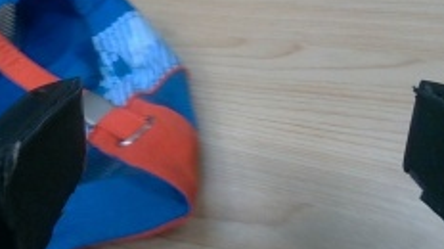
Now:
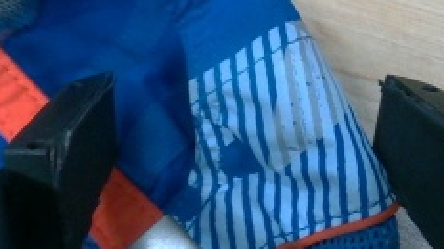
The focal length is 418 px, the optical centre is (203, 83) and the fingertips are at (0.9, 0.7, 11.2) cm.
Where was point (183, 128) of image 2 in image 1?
[92, 65]
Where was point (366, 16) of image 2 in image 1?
[187, 21]
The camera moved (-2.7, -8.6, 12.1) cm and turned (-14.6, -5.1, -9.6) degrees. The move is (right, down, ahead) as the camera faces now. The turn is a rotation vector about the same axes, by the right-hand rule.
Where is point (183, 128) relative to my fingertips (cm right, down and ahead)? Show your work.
Same point in image 1: (92, 65)
Lens distortion: small
Without the rotation = (92, 65) rotated by (14.6, 5.1, 9.6) degrees = (140, -60)
Shift in y = -60 − 128 = -188 px
Pixels from centre = -60 − 83 = -143 px
Depth = (focal length × move down − pixels from centre × move ahead) ÷ shift = (418 × (-8.6) − (-143) × 12.1) ÷ (-188) = (-3594.8 − (-1730.3)) ÷ (-188) = -1864.5 ÷ (-188) = 9.9 cm
Right of the camera = (x − centre x) × depth ÷ focal length = (183 − 203) × 9.9 ÷ 418 = -0.5 cm
Down from the camera = (y − centre y) × depth ÷ focal length = (128 − 83) × 9.9 ÷ 418 = 1.1 cm
From the fingertips = (right, down, depth) − fingertips = (-0.5, 1.1, 9.9) − (0.9, 0.7, 11.2) = (-1.4, 0.4, -1.3) cm
If I closed now, would that point be between the fingertips? yes
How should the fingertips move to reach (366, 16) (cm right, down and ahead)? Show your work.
Same point in image 1: (187, 21)
Lens distortion: small
Without the rotation = (187, 21) rotated by (14.6, 5.1, 9.6) degrees = (245, -93)
Shift in x = 245 − 366 = -121 px
Pixels from centre = 245 − 203 = 42 px
Depth = (focal length × move right − pixels from centre × move ahead) ÷ shift = (418 × (-2.7) − 42 × 12.1) ÷ (-121) = (-1128.6 − 508.2) ÷ (-121) = -1636.8 ÷ (-121) = 13.5 cm
Right of the camera = (x − centre x) × depth ÷ focal length = (366 − 203) × 13.5 ÷ 418 = 5.3 cm
Down from the camera = (y − centre y) × depth ÷ focal length = (16 − 83) × 13.5 ÷ 418 = -2.2 cm
From the fingertips = (right, down, depth) − fingertips = (5.3, -2.2, 13.5) − (0.9, 0.7, 11.2) = (4.4, -2.9, 2.3) cm
If I closed now, would that point be between the fingertips? no
